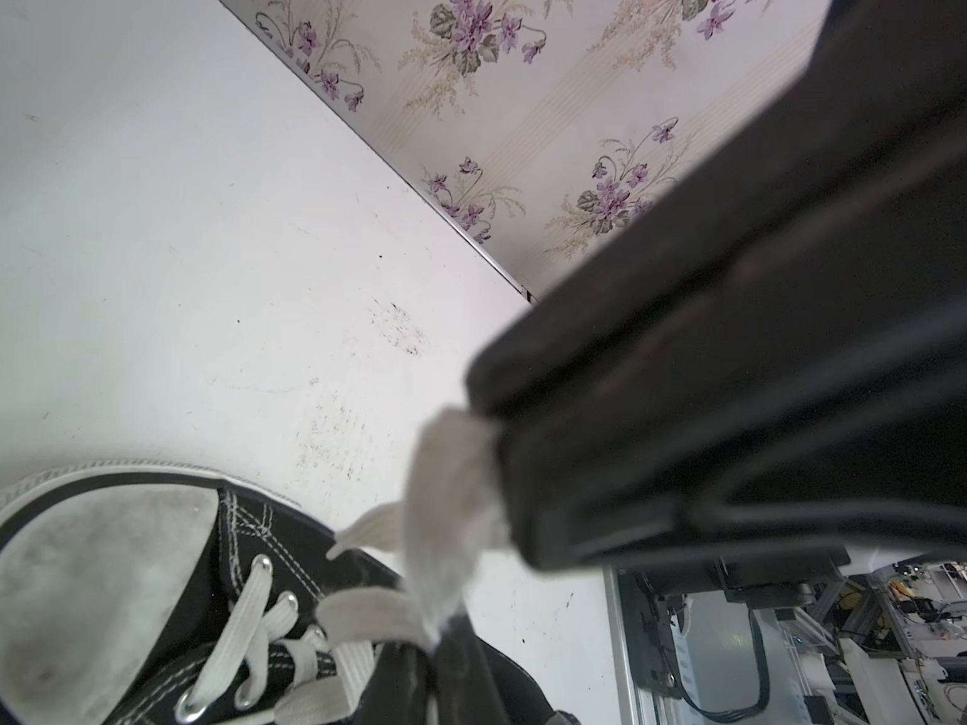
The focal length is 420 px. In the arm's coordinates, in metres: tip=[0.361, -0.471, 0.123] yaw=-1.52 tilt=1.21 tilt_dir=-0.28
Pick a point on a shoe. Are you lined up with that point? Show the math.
Shoe: pixel (118, 599)
Where the gripper would land if lowered vertically: (295, 634)
Offset right in the image: about -0.052 m
Offset up in the image: about 0.005 m
Image right, in the arm's axes = (cos(yaw), sin(yaw)) = (cos(-1.52), sin(-1.52)) = (0.051, -0.999)
Image up, in the arm's axes = (-sin(yaw), cos(yaw)) = (0.999, 0.051)
Move = offset right * image right + offset up * image up = -0.052 * (0.051, -0.999) + 0.005 * (0.999, 0.051) = (0.002, 0.052) m
Goal = tip + move = (0.361, -0.471) + (0.002, 0.052) = (0.363, -0.419) m
Length of the move = sqrt(0.002^2 + 0.052^2) = 0.052 m
Lined up (within 0.02 m)? 0.052 >= 0.02, so no
